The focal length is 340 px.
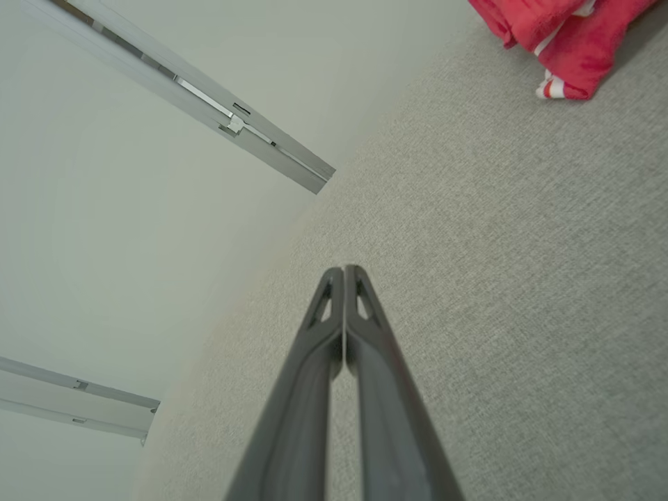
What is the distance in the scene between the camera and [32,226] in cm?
75.7

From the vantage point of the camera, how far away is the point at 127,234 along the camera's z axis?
79.9 centimetres

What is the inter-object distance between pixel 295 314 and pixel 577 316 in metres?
0.227

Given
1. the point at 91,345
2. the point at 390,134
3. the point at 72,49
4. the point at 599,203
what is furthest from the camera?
the point at 91,345

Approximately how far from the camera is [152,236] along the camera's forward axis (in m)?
0.810

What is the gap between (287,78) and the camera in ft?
2.104

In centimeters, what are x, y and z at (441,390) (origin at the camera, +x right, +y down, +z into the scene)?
(5.4, 7.0, 17.3)

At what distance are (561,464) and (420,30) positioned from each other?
2.262 feet

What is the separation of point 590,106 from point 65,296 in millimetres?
1124

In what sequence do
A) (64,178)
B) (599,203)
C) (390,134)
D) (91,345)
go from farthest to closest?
1. (91,345)
2. (64,178)
3. (390,134)
4. (599,203)

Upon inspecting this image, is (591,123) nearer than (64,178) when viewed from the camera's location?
Yes

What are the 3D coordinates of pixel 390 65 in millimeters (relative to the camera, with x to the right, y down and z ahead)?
(106, -352, 644)

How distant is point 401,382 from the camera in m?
0.064

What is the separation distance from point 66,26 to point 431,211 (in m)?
0.685

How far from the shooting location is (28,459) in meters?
0.994

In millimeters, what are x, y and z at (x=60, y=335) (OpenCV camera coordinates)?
(-793, 246, 970)

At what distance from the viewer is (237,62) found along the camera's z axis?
0.616 metres

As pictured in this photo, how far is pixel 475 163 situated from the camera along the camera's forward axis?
0.223m

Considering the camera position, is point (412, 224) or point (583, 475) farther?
point (412, 224)

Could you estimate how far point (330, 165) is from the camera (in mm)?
754

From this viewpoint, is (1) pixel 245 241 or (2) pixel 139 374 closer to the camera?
(1) pixel 245 241

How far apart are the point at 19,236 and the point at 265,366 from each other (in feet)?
2.675

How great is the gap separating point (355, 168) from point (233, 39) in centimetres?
40.7
